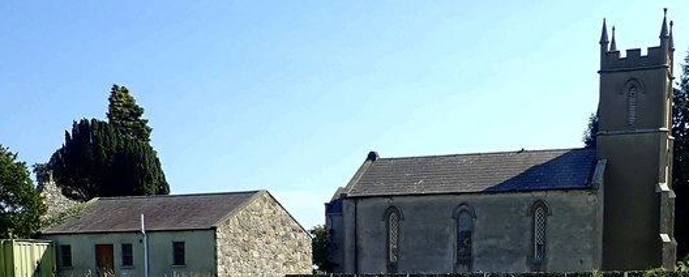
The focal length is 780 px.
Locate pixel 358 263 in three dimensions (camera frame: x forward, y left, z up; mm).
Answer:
(38690, -706, -6231)

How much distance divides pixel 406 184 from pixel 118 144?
25.9 meters

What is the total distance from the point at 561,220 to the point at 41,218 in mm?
25379

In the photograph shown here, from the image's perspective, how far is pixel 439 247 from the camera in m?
37.2

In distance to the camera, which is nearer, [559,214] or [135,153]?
[559,214]

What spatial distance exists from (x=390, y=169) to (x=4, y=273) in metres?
18.8

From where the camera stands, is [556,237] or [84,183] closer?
[556,237]

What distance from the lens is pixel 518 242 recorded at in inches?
1403

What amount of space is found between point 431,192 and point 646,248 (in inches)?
408

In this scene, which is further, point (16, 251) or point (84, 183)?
point (84, 183)

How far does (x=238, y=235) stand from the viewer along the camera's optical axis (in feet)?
121

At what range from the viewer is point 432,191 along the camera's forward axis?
3756 cm

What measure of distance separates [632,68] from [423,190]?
1159 centimetres

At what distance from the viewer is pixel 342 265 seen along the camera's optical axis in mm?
40740

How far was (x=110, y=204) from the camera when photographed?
4069 cm

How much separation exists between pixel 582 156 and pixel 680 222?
7.21 m

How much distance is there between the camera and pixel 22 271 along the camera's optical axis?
35.2 m

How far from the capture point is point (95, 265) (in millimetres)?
37233

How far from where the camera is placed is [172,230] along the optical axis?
1409 inches

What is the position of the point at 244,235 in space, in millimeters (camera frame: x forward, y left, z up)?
(37364, 4734, -4663)

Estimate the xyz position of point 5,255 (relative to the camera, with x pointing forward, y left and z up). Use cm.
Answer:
(3465, 1474, -513)
